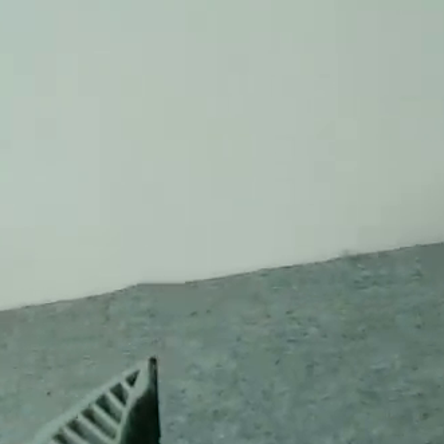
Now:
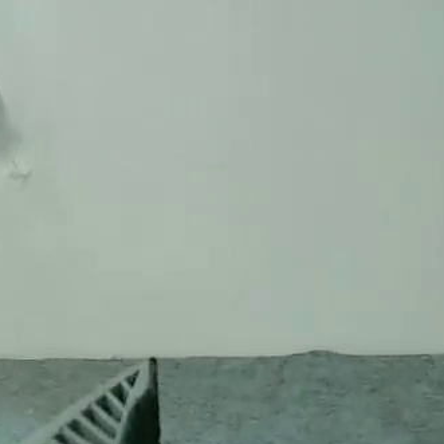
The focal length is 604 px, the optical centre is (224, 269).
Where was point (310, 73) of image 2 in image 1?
[96, 8]
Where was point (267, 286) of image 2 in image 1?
[84, 228]
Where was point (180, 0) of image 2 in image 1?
out of view
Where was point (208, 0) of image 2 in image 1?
out of view
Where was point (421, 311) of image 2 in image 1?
[231, 236]
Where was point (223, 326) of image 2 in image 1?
[45, 273]
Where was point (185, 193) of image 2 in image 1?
out of view
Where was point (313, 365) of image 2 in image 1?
[138, 299]
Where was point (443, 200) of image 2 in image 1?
[238, 130]
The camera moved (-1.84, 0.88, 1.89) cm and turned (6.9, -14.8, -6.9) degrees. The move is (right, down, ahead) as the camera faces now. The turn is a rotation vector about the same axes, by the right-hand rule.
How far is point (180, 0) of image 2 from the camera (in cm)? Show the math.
In image 1: out of view, so can't triangulate
Depth ≈ 45.4 cm
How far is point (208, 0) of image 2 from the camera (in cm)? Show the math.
In image 1: out of view, so can't triangulate
Depth ≈ 44.9 cm
